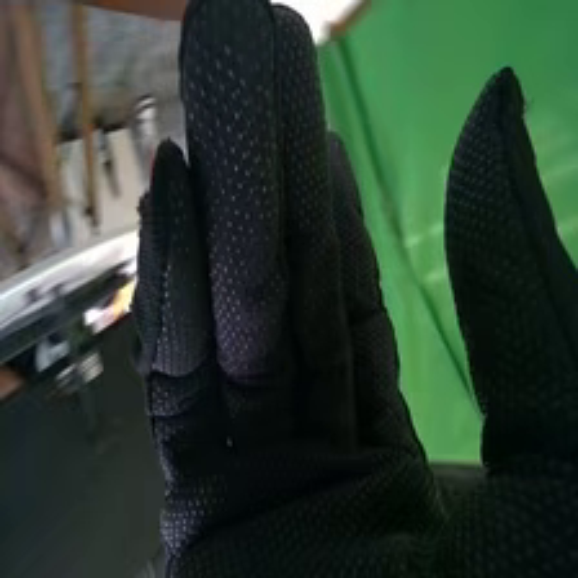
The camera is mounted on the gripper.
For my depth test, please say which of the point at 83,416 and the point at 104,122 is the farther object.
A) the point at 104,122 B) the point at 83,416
A)

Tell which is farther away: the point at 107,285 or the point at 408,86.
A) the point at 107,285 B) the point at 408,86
B)

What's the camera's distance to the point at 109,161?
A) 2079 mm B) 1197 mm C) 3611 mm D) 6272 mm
A)

